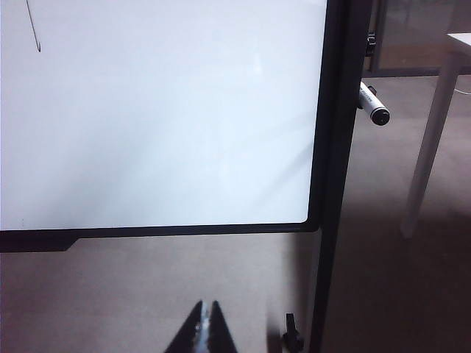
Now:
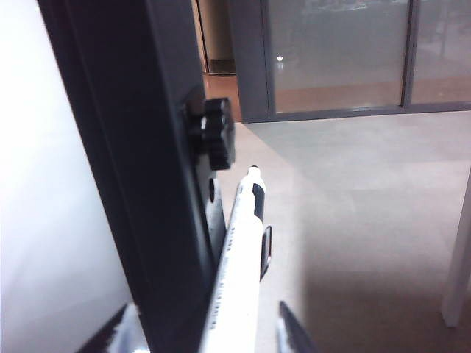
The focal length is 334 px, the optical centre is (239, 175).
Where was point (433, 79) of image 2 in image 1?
[397, 45]
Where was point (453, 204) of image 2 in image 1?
[411, 152]
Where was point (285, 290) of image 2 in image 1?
hidden
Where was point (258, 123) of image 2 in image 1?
hidden
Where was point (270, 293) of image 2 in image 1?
hidden
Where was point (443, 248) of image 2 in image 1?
[402, 185]
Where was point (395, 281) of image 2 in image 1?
[365, 209]
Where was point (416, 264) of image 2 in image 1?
[381, 197]
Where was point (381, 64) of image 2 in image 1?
hidden
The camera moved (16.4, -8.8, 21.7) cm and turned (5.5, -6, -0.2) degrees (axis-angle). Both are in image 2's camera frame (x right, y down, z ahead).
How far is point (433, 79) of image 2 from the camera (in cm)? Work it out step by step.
Match in image 1: (397, 45)
Lens distortion: small
Without the rotation = (397, 45) rotated by (-5.5, 6, 0.2) degrees = (436, 75)
Disparity in y = 75 − 79 = -4 px, too small to triangulate
Estimated depth ≈ 275.3 cm
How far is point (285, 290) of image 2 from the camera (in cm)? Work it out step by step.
Match in image 1: hidden, so can't triangulate
Estimated depth ≈ 127.4 cm
